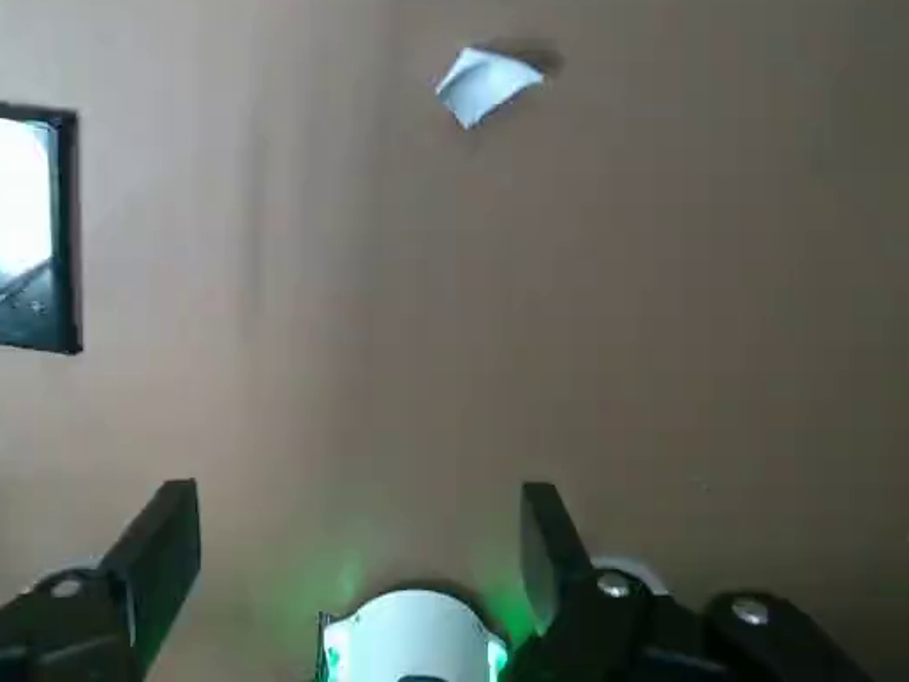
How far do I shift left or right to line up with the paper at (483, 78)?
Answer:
right by 7 centimetres
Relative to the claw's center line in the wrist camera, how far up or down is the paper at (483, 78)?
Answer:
up by 15 centimetres
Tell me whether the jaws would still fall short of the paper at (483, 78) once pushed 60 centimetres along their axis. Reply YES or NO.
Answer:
NO
